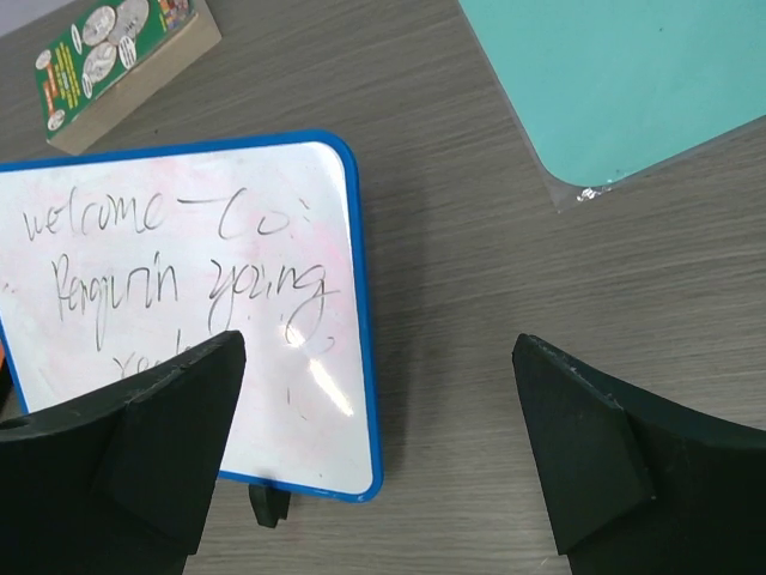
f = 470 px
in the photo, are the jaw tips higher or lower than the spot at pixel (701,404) higher
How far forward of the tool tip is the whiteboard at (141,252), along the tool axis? around 0.112 m
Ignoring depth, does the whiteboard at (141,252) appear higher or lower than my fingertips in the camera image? higher
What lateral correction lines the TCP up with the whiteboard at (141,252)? 0.143 m to the left
